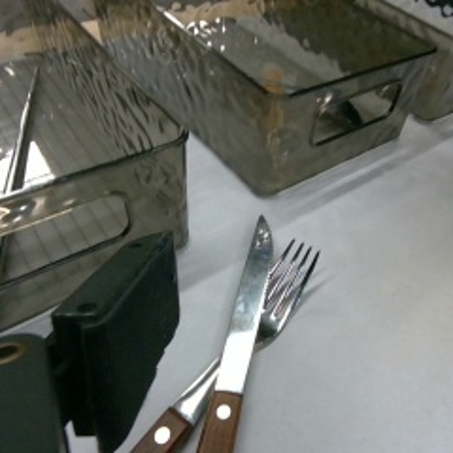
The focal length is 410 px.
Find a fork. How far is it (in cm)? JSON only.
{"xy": [167, 435], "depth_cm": 16.2}
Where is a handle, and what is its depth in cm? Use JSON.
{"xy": [225, 419], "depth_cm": 16.8}
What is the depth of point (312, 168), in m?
0.285
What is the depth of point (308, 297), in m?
0.226
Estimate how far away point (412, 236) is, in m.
0.269
